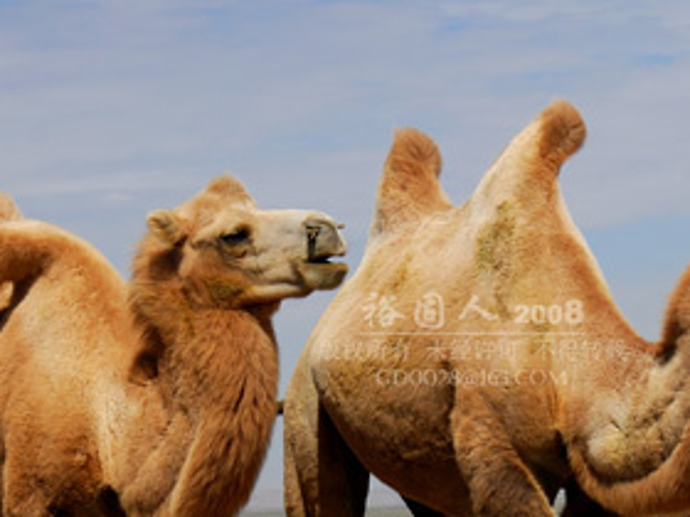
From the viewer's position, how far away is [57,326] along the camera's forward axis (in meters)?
8.42

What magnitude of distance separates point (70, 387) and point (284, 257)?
1.36 metres

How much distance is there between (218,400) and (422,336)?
1102 mm

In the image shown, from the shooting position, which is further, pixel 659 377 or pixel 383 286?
pixel 383 286

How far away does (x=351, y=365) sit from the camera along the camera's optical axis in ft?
26.9

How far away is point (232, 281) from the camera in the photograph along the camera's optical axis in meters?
7.71

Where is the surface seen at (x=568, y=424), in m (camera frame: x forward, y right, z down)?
(7.29, 1.06, 0.79)

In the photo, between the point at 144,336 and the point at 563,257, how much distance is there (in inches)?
84.8

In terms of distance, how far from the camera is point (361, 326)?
8.29 metres

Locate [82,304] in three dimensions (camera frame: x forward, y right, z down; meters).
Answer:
(8.52, -1.41, 0.25)

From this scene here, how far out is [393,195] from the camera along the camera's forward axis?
9165 mm

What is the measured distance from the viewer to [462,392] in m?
7.44

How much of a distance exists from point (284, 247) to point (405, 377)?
0.90 meters

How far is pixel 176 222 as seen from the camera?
789cm

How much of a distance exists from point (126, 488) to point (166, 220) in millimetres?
1346

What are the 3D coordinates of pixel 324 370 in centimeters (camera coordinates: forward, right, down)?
(844, -11, 61)

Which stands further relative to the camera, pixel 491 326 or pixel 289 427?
pixel 289 427

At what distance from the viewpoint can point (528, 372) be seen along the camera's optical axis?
734cm

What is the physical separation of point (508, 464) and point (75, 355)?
242 centimetres

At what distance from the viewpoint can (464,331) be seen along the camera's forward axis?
7.60 metres
